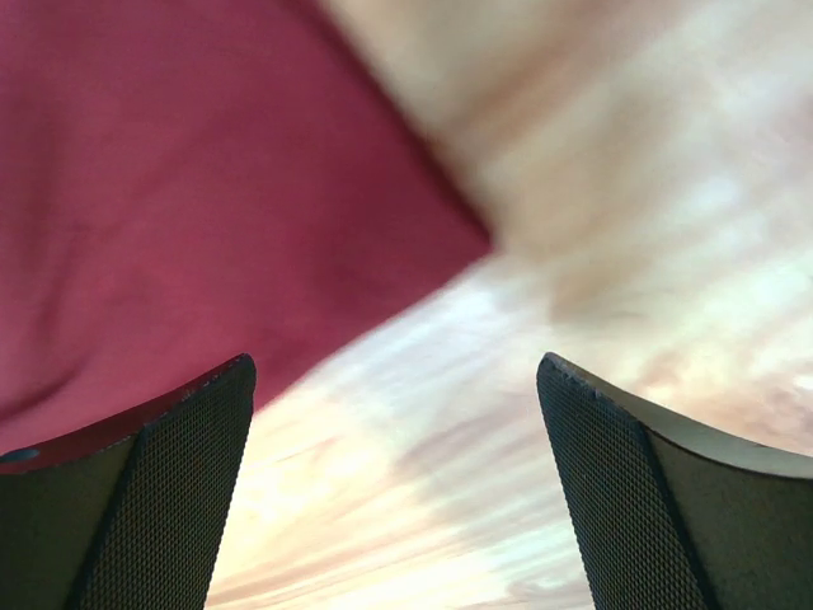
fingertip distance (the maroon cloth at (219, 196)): 85 mm
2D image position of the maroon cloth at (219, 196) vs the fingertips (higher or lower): higher
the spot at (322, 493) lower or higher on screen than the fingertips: lower
